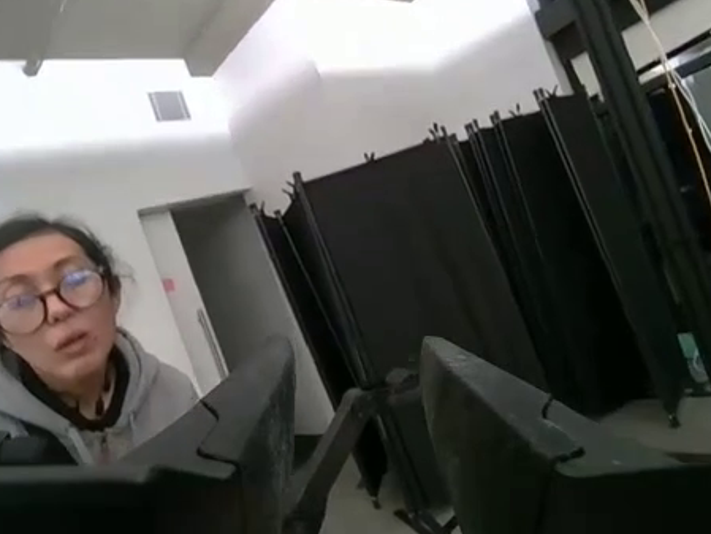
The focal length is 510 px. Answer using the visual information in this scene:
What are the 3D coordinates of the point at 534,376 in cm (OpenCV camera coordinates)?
(96.4, 59.3, 284.6)

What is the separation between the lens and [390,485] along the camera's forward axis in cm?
291.6

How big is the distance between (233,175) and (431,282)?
1734 mm

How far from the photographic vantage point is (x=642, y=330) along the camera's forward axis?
2755 millimetres

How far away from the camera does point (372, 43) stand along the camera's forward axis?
3.350 meters

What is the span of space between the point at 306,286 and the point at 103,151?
1555 millimetres

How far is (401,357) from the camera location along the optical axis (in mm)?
2612

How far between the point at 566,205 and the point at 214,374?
251.0 centimetres

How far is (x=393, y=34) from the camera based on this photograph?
135.26 inches

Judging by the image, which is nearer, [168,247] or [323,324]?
[323,324]

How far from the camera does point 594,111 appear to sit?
2.963 meters

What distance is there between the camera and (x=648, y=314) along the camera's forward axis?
2.793m

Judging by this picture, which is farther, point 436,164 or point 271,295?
point 271,295

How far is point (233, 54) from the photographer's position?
11.686 ft

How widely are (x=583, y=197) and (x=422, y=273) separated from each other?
3.135ft

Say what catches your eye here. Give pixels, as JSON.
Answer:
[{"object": "person", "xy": [54, 362]}]

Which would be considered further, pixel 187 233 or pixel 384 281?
pixel 187 233

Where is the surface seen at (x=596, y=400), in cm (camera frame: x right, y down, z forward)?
(133.0, 74.0, 293.2)
